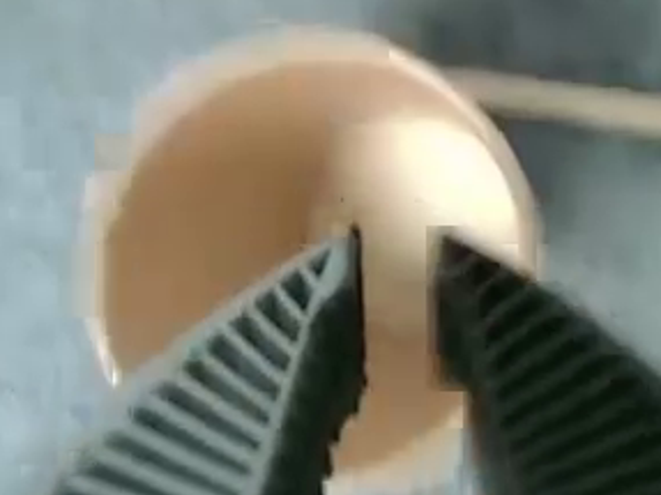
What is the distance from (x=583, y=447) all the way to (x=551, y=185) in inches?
5.87

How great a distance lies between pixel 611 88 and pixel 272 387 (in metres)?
0.154

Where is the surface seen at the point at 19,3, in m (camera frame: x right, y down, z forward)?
(-0.079, -0.063, 0.274)

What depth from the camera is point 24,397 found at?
275mm

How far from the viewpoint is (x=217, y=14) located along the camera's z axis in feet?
0.852

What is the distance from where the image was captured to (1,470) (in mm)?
277

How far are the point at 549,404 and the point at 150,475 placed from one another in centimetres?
3.7

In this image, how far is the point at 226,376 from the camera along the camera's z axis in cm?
10.5

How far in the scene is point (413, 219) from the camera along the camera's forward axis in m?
0.234

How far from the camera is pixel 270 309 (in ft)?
0.397

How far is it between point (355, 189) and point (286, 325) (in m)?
0.120

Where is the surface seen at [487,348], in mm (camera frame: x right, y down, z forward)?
(17, 11, 110)

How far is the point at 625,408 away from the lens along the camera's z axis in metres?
0.098

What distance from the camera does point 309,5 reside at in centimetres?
25.3

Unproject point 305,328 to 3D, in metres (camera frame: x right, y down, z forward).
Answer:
(-0.003, 0.009, 0.114)

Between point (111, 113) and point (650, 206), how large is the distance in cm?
13.5

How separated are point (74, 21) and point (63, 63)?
11 mm

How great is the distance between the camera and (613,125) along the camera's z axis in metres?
0.233
